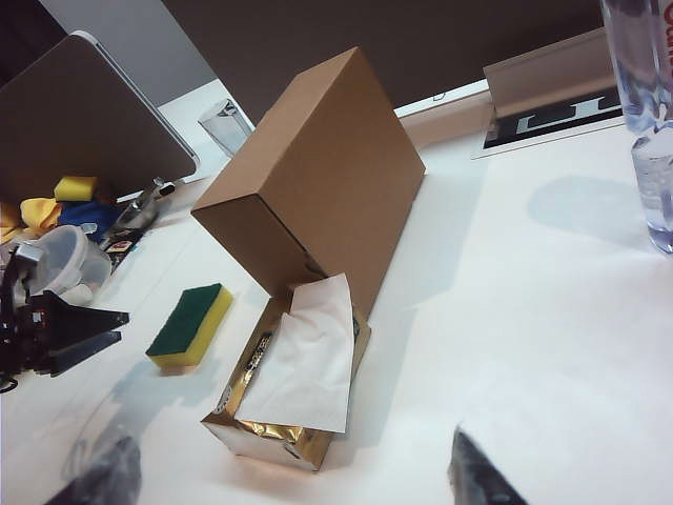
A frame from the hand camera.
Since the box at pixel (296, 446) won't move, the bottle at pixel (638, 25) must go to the left in the image to meet it.
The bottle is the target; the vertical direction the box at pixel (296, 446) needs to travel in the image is up.
